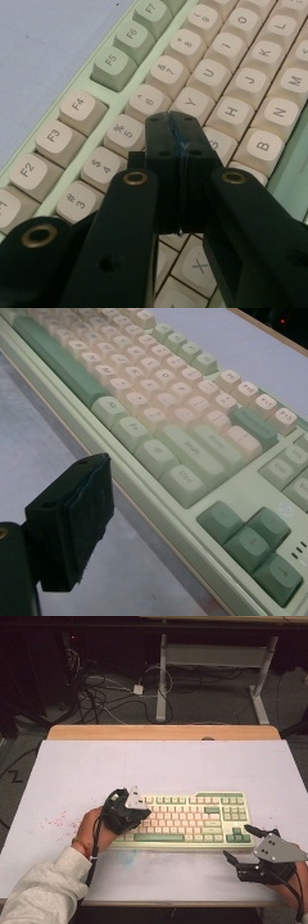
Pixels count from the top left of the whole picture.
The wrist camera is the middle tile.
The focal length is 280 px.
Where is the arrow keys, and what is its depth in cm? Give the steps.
Location: (258, 544)
Edge pixels: (234, 535), (261, 561)
Span in the image = sqrt((261 - 234)^2 + (561 - 535)^2) = 37 px
Real span: about 1.7 cm
Depth = focal length * real span / span in the image = 280 * 1.7 / 37 = 12.9 cm
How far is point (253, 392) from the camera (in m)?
0.220
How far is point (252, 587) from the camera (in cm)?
12.6
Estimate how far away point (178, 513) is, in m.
0.145
